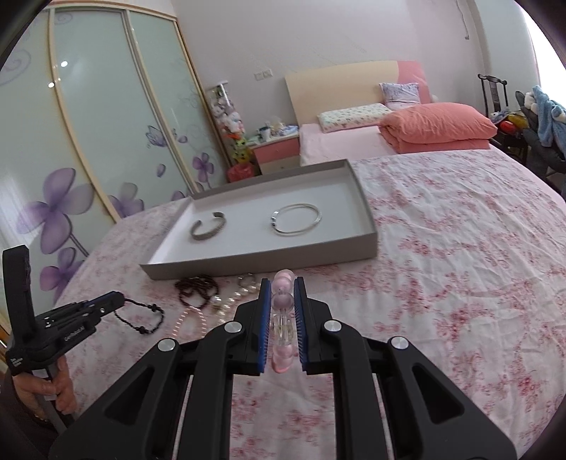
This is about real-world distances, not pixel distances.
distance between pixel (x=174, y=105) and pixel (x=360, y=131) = 157.3 centimetres
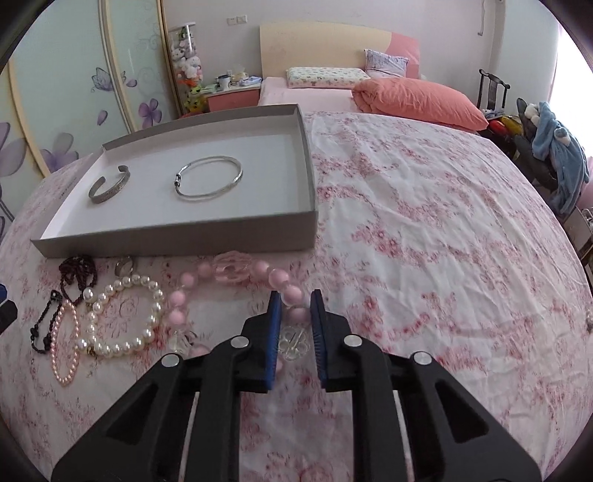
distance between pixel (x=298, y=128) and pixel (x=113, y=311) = 26.1 centimetres
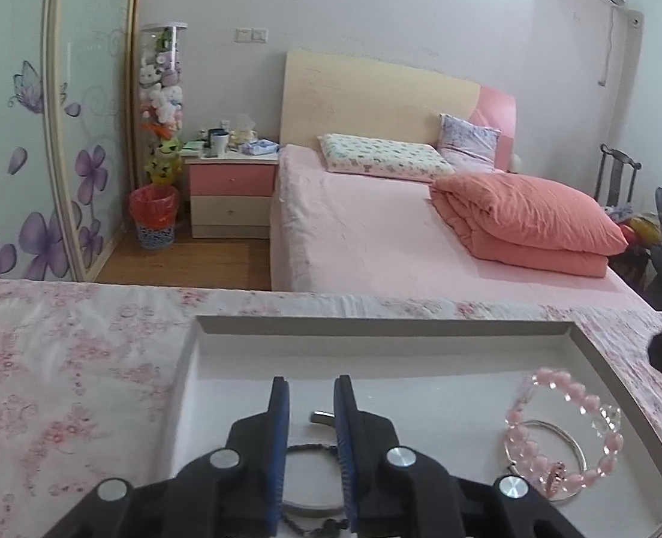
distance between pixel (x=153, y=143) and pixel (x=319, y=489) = 202.2 centimetres
